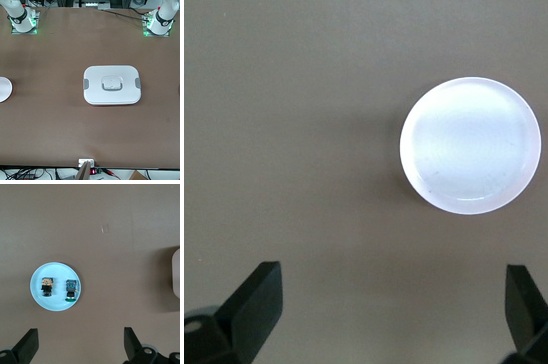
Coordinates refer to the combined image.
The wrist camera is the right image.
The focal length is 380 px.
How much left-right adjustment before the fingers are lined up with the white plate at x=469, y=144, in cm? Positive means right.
+7.8

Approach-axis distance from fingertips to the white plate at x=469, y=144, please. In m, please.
0.356

